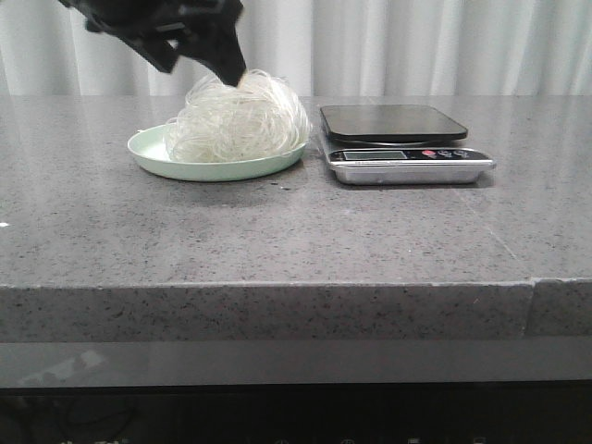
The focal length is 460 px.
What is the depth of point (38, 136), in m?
0.88
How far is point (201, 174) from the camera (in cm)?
39.4
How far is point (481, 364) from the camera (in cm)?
30.6
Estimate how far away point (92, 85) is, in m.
0.84
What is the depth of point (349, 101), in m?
0.91
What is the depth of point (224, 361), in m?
0.30
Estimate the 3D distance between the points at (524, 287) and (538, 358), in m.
0.08
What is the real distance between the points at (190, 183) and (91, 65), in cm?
56.6
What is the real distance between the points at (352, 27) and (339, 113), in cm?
16.2
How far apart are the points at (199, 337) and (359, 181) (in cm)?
19.3
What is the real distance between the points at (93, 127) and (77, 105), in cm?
11.5
